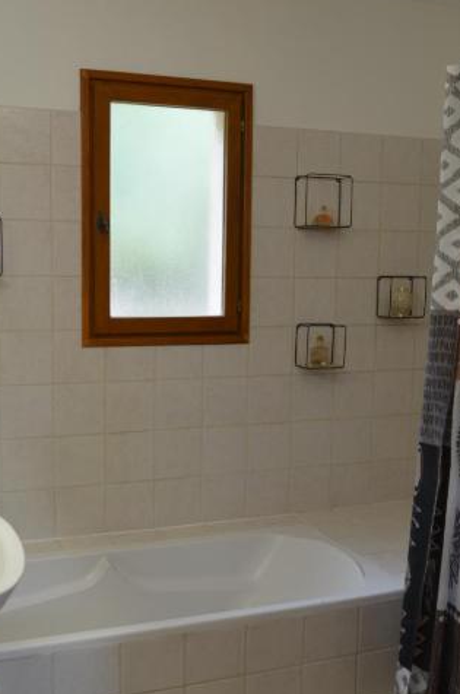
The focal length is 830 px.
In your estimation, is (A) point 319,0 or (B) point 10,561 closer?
(B) point 10,561

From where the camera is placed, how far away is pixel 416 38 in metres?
3.58

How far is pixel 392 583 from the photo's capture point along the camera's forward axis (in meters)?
2.75

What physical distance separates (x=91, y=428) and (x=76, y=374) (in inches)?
8.5

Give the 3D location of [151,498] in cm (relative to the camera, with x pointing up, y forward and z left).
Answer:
(-60, 324, 31)

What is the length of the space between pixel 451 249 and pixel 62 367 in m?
1.48

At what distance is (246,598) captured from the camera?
316 centimetres

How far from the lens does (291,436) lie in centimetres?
347

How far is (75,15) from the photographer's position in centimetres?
298

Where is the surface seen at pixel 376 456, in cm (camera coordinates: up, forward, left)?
(-48, 365, -64)

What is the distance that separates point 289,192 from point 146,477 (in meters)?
1.28

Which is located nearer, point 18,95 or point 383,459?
point 18,95

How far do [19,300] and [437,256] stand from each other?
1.48m

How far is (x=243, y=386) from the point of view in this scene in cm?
337

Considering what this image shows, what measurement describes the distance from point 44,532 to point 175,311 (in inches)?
39.1

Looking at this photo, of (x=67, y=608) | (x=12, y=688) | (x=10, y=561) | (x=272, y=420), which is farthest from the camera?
(x=272, y=420)

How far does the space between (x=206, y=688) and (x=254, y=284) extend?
157 cm

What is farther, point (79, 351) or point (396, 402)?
point (396, 402)

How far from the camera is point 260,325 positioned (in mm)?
3378

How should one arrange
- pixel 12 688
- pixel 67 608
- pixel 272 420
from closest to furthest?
pixel 12 688 < pixel 67 608 < pixel 272 420

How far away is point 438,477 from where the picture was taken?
7.85 ft

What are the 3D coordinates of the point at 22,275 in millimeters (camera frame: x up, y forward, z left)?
(259, 2973, 752)

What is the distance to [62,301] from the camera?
9.98 feet
